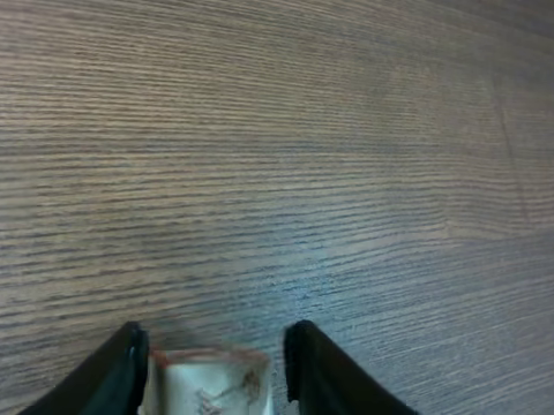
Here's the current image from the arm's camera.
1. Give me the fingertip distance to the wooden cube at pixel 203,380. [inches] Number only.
0.6
